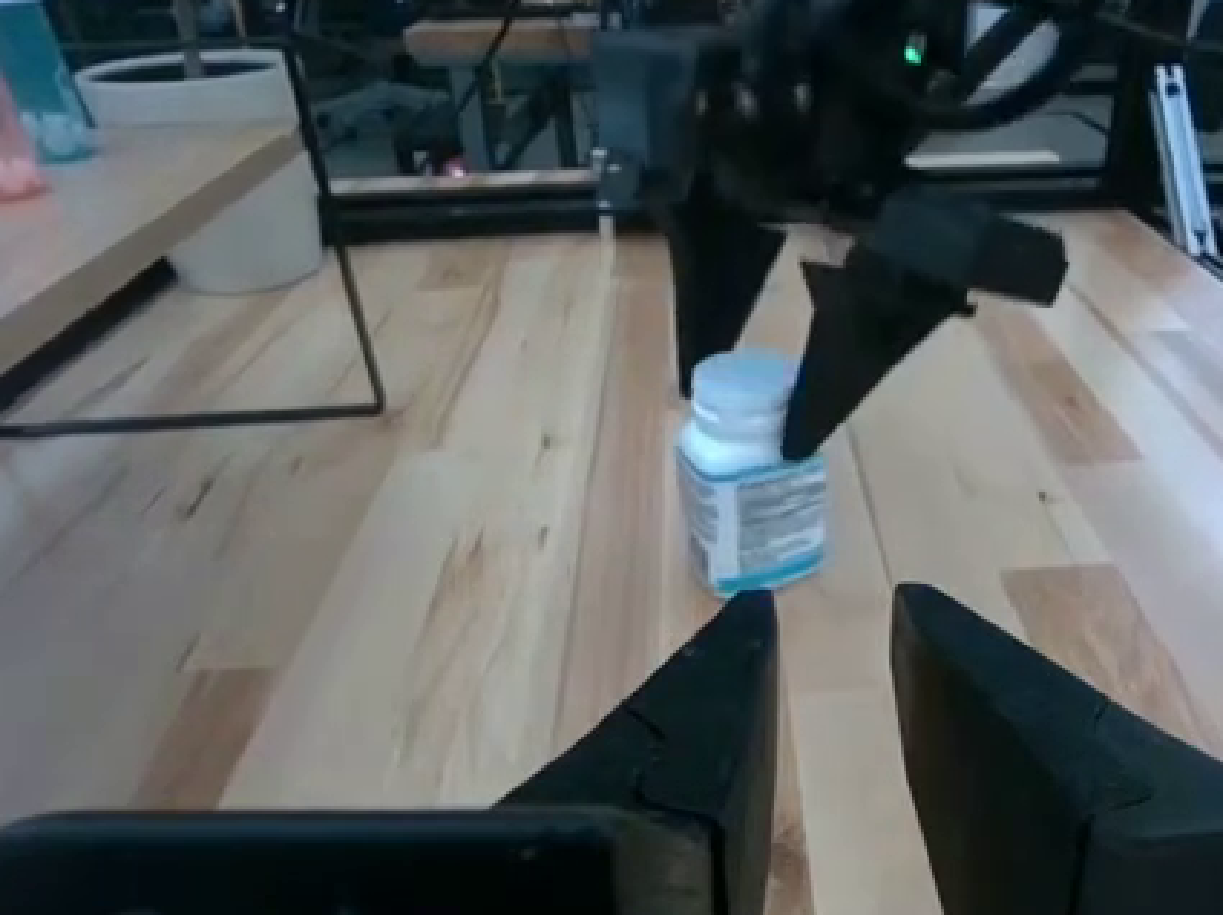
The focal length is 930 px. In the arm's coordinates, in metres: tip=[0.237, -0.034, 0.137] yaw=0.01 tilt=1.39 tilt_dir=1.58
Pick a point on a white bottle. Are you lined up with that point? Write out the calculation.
White bottle: at (752, 499)
Going straight down, the gripper lands: below the image
Gap right in the image ≈ -0.009 m
Gap up in the image ≈ 0.199 m
Image right, in the arm's axes = (cos(yaw), sin(yaw)) = (cos(0.01), sin(0.01)) = (1.000, 0.010)
Image up, in the arm's axes = (-sin(yaw), cos(yaw)) = (-0.010, 1.000)
Move = gap right × image right + gap up × image up = -0.009 × (1.000, 0.010) + 0.199 × (-0.010, 1.000) = (-0.011, 0.199) m
Target = tip + move = (0.237, -0.034) + (-0.011, 0.199) = (0.226, 0.165) m
Distance to move = √((-0.011)² + 0.199²) = 0.199 m
Lined up (within 0.02 m)? 0.199 ≥ 0.02, so no
